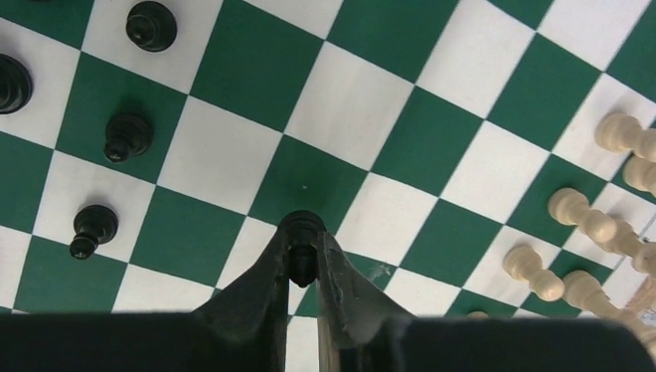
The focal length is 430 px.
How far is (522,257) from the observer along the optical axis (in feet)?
0.662

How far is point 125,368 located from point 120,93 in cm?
13.7

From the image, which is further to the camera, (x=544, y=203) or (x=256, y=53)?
(x=544, y=203)

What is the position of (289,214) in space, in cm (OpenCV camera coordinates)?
(-1.5, 1.1, 16.3)

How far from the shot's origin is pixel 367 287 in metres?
0.094

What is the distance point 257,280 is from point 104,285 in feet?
0.359

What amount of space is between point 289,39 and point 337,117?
3.4 cm

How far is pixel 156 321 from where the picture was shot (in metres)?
0.033

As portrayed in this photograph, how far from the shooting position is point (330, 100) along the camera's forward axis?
0.528ft

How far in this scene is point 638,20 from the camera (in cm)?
17.3

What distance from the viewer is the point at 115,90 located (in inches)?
5.70

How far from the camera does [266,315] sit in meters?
0.077

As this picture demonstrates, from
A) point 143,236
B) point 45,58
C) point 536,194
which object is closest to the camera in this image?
point 45,58

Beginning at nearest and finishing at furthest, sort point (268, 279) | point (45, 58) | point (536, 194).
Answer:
point (268, 279)
point (45, 58)
point (536, 194)

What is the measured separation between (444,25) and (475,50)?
16mm

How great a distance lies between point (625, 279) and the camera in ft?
0.748

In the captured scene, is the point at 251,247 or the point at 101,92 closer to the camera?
the point at 101,92

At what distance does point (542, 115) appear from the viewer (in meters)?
0.181

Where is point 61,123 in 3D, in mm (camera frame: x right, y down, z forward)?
(-94, -22, 145)

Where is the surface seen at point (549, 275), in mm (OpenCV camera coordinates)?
(94, 38, 187)

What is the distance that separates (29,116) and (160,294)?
0.280ft

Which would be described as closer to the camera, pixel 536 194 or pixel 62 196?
pixel 62 196

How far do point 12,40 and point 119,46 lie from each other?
0.109 ft
